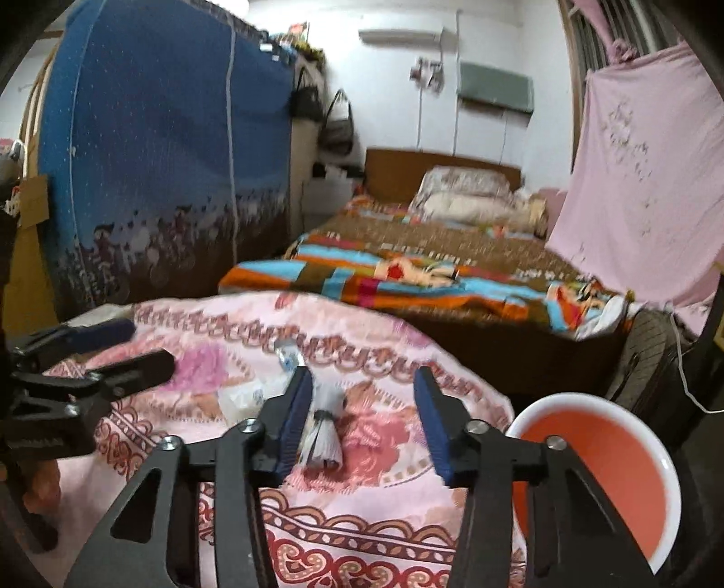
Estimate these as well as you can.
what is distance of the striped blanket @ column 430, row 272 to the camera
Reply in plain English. That's 86.6 centimeters.
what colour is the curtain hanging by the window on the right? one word pink
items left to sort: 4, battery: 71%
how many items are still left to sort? there are 4 items left to sort.
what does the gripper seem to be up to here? picking up small items off a patterned cloth
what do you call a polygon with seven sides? a seven-sided polygon is called a heptagon.
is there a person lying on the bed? no, nobody's on it
